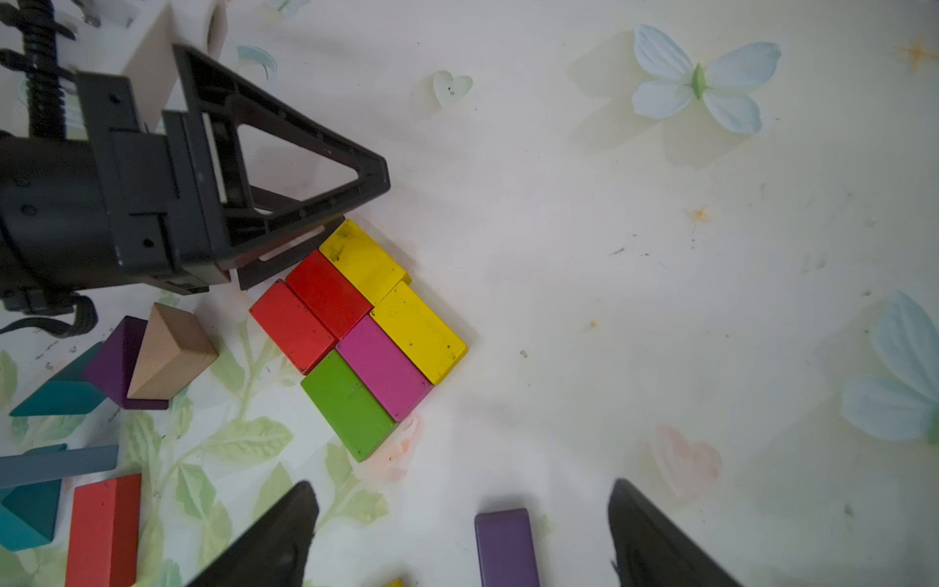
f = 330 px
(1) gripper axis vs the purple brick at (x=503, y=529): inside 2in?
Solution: Nope
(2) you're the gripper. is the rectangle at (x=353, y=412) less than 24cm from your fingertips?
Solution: Yep
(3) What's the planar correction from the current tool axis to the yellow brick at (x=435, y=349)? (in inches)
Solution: 0.7 left, then 1.0 down
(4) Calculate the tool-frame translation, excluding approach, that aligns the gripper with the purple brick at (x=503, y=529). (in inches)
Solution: 0.9 right, then 3.5 down
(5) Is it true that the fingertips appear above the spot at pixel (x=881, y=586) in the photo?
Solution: Yep
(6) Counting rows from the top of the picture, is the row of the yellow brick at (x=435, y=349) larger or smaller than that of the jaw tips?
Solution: Smaller
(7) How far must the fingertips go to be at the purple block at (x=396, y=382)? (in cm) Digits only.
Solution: 11.2
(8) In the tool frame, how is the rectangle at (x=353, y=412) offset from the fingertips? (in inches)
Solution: 2.6 left, then 2.1 down, then 3.4 forward
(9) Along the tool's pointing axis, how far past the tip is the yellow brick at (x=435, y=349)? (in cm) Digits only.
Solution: 10.7
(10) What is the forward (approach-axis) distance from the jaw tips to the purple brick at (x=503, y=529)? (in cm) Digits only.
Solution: 4.5
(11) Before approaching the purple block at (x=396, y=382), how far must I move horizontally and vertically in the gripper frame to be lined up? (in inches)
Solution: 1.6 left, then 1.5 down
